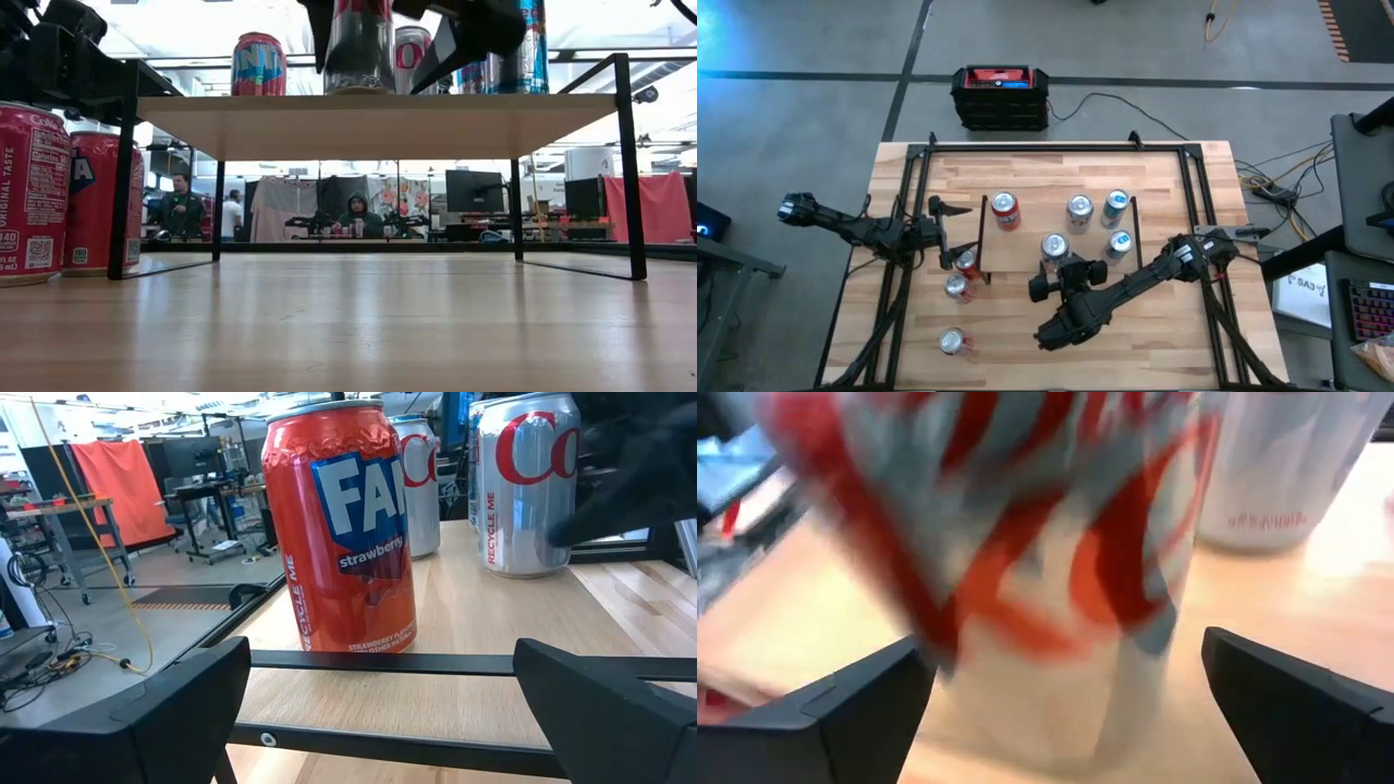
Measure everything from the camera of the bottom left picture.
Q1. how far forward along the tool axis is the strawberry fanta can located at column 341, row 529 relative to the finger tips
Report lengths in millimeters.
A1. 79 mm

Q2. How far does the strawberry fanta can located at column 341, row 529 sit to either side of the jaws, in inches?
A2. left 0.6 in

